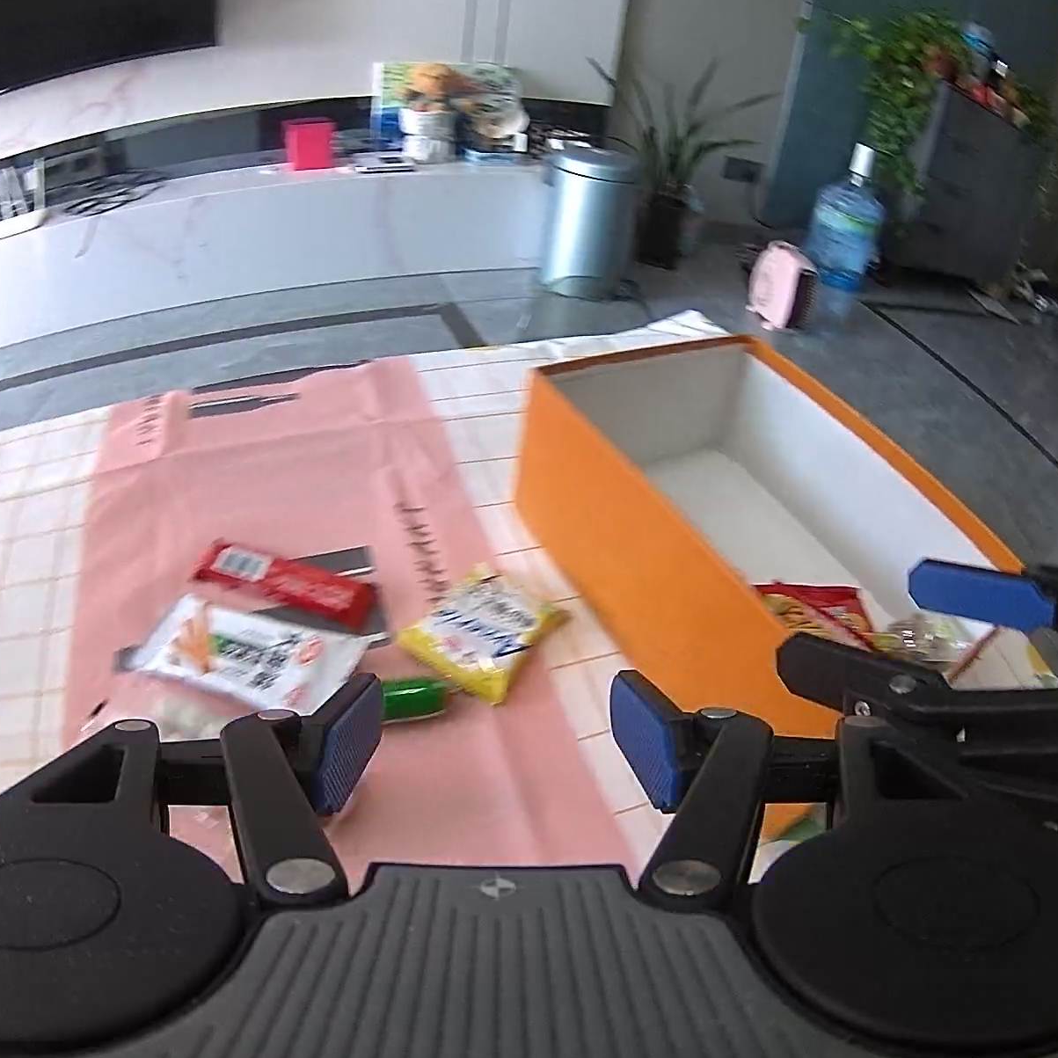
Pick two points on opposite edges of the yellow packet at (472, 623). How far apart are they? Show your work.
True span ~ 6.3 cm
Edges: (440, 600), (526, 661)
Apparent span = sqrt((526 - 440)**2 + (661 - 600)**2) = 105 px
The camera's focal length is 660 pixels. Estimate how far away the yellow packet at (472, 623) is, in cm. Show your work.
Distance from the camera = focal length * true span / apparent span = 660 * 6.3 / 105 = 39.6 cm
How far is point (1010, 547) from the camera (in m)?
1.17
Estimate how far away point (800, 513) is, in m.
0.49
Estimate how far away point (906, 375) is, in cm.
169.1
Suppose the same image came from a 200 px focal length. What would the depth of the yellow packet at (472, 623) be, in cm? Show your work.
Distance from the camera = focal length * true span / apparent span = 200 * 6.3 / 105 = 12.0 cm
